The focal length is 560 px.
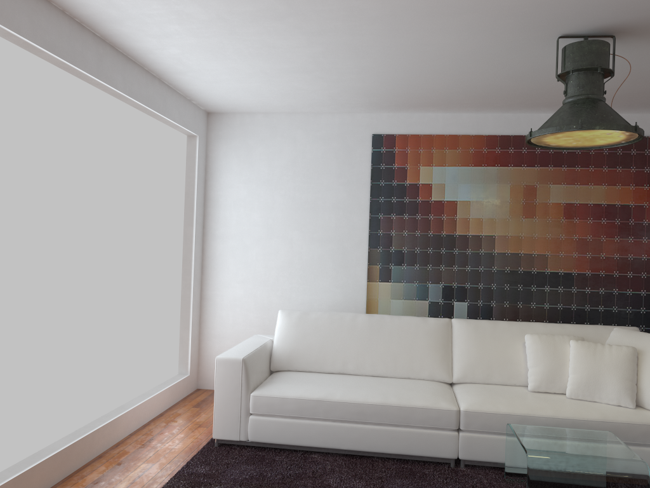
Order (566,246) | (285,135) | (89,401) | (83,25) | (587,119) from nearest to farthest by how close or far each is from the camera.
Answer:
(587,119)
(83,25)
(566,246)
(285,135)
(89,401)

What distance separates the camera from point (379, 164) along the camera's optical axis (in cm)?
489

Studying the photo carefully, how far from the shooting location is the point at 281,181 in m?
5.02

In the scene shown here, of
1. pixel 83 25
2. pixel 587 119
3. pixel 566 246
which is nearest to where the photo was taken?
pixel 587 119

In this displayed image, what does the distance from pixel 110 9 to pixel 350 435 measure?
276 centimetres

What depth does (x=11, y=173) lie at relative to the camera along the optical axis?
6.00 metres

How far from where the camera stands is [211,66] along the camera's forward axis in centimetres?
378

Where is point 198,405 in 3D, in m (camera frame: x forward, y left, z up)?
(4.57, 1.03, -1.31)

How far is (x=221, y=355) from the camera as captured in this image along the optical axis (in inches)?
143

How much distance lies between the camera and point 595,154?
4.65 m

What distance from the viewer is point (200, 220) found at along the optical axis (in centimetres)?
503

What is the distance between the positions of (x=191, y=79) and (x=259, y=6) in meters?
1.45

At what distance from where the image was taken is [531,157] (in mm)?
4718

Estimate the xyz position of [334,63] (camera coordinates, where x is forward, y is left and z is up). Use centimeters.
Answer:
(363, -6, 116)

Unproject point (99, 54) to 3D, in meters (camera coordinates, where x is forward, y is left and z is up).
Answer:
(3.30, 1.32, 1.11)

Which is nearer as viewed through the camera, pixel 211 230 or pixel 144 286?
pixel 211 230

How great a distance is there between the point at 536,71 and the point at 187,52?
223 cm

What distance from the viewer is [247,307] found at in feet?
16.6

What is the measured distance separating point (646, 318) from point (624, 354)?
1.27 m

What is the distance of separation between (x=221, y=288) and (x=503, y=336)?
248 cm

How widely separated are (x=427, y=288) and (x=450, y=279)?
8.1 inches

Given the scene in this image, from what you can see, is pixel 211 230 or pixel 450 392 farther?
pixel 211 230

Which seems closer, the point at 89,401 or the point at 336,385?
the point at 336,385
